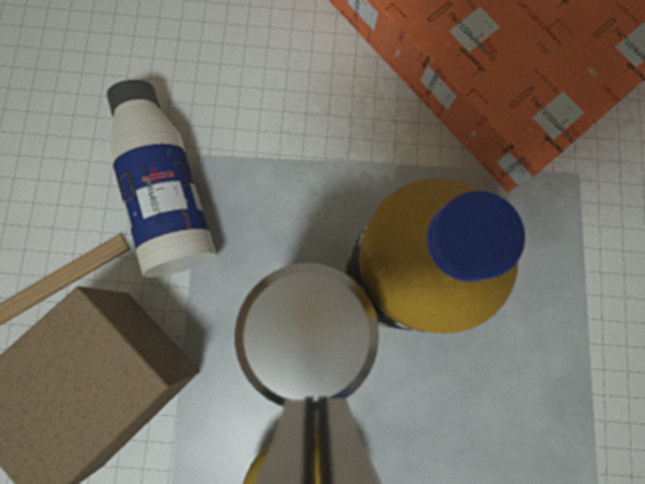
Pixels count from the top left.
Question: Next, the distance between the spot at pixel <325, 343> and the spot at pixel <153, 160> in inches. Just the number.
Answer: 6.5

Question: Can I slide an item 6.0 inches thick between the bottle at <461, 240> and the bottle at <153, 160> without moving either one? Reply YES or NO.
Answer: NO

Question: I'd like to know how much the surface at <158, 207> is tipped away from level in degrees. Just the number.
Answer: 5

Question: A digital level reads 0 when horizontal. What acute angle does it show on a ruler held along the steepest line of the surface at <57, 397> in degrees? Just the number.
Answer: 0

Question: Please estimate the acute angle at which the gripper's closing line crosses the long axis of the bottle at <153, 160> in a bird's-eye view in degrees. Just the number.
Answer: 73

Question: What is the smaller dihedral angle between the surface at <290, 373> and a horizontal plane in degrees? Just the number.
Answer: 0

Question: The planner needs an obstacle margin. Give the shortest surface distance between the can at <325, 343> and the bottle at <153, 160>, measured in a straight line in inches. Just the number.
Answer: 1.8

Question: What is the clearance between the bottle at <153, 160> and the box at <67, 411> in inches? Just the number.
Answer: 0.7

